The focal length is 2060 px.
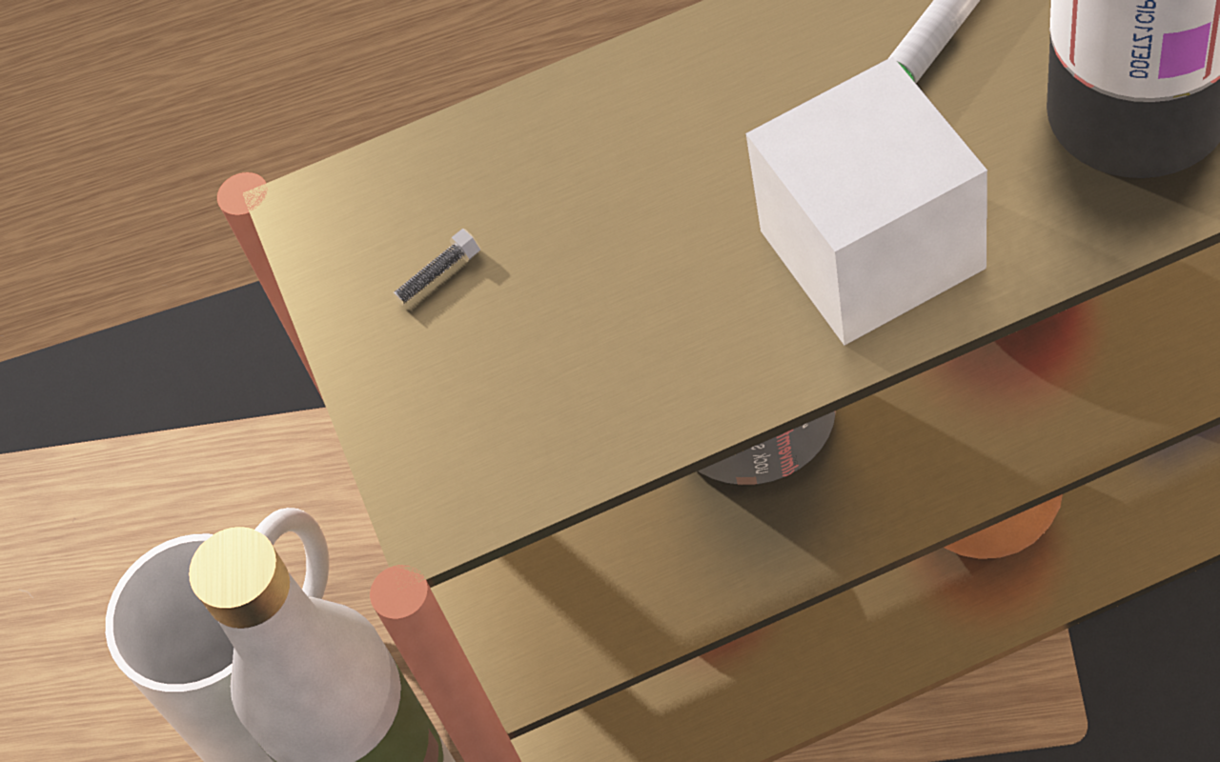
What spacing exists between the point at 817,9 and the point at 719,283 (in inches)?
4.68

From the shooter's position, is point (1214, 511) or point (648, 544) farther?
point (1214, 511)

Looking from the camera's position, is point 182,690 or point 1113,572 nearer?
point 182,690

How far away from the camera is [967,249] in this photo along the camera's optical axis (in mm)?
650

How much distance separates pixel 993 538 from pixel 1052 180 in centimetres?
22.5

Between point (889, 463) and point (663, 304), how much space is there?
5.85 inches

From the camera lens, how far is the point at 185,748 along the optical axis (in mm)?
917

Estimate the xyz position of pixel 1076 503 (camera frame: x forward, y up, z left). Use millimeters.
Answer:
(906, -54, -205)

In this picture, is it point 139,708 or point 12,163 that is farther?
point 12,163

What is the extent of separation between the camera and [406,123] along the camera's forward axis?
2.24m

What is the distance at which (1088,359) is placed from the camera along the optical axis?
2.598 feet

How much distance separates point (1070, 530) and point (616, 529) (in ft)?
0.75

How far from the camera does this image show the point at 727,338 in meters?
0.67

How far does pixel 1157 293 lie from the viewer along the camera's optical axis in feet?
2.63

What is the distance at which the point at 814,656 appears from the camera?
0.89 m

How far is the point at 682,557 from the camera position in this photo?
0.78 metres

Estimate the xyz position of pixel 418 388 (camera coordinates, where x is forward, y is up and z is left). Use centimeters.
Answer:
(67.4, -0.2, 6.2)
